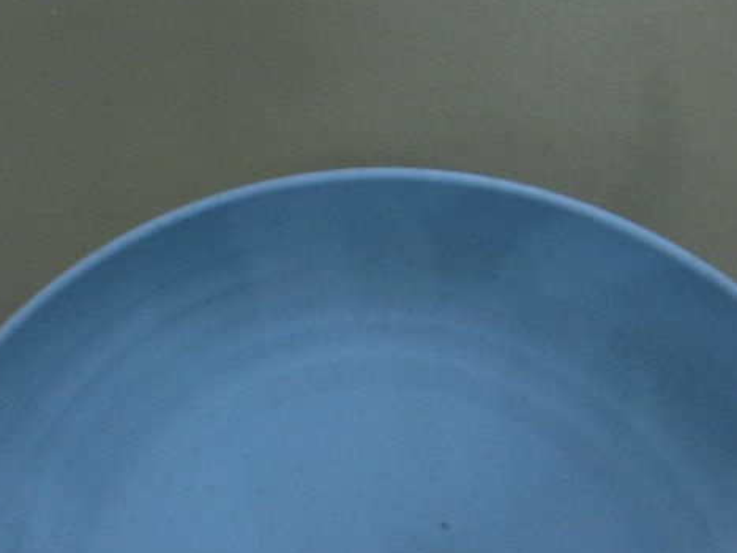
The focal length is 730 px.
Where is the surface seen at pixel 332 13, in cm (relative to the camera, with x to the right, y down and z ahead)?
(-0.9, -6.7, 18.5)

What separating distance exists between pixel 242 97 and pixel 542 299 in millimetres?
88

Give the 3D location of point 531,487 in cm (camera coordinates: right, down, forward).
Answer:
(3.6, 4.7, 16.5)

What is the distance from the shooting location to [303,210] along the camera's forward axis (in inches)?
6.10

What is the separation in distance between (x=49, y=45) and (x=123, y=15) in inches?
0.83

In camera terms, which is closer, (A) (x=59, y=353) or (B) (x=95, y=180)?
(A) (x=59, y=353)

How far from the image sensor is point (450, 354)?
16.8cm

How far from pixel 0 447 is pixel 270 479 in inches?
2.34

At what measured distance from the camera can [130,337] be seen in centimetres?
16.0

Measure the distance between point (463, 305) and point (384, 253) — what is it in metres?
0.022

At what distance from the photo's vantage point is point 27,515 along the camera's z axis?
15.9 centimetres

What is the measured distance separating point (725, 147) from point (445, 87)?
6.7 centimetres

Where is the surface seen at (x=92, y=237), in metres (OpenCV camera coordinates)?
(-0.069, -0.010, 0.180)

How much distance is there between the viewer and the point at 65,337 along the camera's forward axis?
6.10 inches

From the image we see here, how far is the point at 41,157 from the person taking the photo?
0.183 metres

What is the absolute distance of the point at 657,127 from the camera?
17.8 cm

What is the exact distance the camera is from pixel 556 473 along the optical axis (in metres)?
0.165

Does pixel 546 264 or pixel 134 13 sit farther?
pixel 134 13

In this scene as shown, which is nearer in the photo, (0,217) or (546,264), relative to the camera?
(546,264)

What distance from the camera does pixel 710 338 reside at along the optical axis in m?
0.153

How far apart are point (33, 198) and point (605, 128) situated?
14.3cm
